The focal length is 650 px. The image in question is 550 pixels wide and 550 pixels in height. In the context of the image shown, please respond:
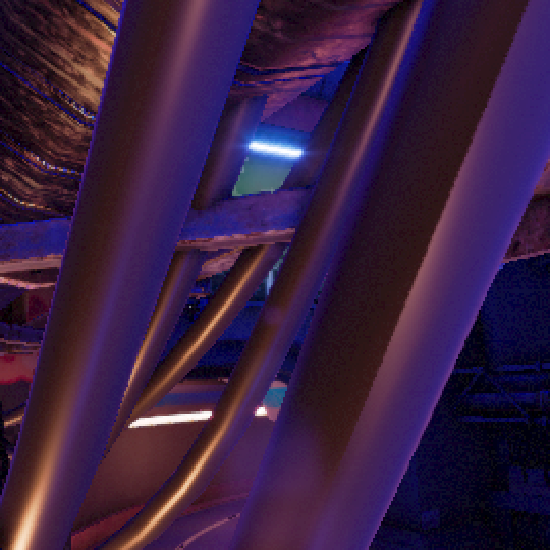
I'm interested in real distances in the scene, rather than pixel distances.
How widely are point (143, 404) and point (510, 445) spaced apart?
25968mm

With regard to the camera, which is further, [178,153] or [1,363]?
[1,363]

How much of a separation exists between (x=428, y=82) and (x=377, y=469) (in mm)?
499

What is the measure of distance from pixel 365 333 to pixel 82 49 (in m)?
1.24

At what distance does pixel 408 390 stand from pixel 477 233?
0.72 ft

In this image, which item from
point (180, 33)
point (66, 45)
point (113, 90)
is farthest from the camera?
point (66, 45)

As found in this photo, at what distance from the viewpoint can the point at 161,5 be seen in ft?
3.04

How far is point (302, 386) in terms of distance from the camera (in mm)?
894

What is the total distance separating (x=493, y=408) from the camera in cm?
2540

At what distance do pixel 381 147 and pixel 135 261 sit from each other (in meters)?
0.54

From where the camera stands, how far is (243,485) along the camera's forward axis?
66291mm

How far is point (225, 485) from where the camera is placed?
211ft

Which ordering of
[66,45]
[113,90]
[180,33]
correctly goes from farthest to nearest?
[66,45] → [113,90] → [180,33]

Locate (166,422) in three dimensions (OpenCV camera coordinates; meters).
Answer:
(-10.00, 13.59, 59.82)

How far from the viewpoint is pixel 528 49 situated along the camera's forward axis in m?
0.67

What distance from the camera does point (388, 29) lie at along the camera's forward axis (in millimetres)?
1518

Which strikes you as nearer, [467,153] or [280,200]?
[467,153]

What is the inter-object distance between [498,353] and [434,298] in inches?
1137

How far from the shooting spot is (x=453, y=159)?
2.34 ft

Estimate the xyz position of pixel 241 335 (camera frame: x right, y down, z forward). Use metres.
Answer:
(-1.14, 2.06, 22.27)

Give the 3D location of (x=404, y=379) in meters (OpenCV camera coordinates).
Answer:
(0.16, 0.13, 0.82)

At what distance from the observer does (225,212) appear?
202 cm

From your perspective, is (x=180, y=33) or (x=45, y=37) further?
(x=45, y=37)
